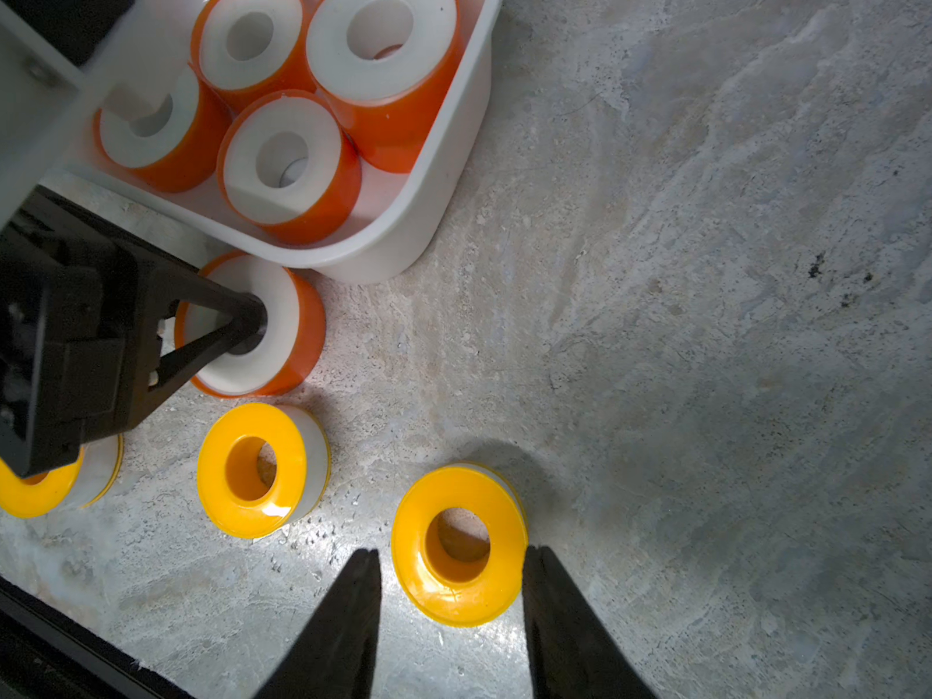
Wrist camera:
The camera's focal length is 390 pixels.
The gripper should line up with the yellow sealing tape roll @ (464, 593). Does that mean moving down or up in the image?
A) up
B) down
B) down

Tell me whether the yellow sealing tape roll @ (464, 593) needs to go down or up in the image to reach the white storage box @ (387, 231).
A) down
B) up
B) up

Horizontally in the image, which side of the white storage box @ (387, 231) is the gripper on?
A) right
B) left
A) right

